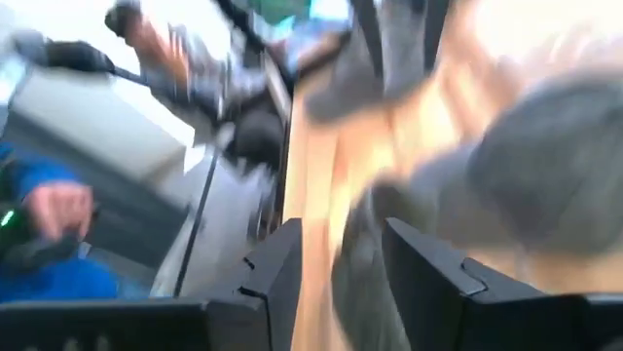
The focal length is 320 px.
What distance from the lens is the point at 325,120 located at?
0.65 metres

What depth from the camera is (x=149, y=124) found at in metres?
3.01

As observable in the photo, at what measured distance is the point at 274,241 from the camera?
0.274 feet

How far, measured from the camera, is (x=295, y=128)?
2.340 feet

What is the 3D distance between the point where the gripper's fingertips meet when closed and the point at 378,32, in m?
0.13

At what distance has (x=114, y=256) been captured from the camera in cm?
200.6

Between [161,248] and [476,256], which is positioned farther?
[161,248]

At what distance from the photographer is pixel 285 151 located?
26.69 inches

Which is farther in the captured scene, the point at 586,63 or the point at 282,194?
the point at 282,194

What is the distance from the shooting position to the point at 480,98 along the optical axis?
0.46m

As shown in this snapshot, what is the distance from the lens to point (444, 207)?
1.186ft

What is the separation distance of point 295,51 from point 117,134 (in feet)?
9.08

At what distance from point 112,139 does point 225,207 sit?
4.870ft

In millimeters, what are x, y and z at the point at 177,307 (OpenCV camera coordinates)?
(-15, 14, 34)

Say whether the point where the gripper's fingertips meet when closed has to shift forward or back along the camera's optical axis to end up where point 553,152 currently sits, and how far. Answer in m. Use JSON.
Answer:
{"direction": "forward", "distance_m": 0.161}

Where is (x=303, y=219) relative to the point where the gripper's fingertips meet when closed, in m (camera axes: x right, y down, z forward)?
(-0.030, 0.056, 0.420)

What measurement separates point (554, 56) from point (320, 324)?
48.3 centimetres

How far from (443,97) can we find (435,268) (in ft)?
1.63

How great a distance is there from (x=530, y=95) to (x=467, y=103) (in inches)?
6.08

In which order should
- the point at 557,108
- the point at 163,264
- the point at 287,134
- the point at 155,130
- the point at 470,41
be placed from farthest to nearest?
the point at 155,130 → the point at 163,264 → the point at 287,134 → the point at 470,41 → the point at 557,108

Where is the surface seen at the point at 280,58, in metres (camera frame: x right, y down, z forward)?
(-0.083, -0.285, 0.762)

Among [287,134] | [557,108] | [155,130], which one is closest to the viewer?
[557,108]

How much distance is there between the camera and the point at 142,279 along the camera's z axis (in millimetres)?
2146

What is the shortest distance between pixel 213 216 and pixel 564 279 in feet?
7.27

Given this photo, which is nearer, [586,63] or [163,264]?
[586,63]

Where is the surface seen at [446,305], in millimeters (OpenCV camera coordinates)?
(27, 27, 65)

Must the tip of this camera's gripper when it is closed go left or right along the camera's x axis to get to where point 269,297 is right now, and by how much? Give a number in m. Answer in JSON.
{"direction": "left", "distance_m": 0.019}
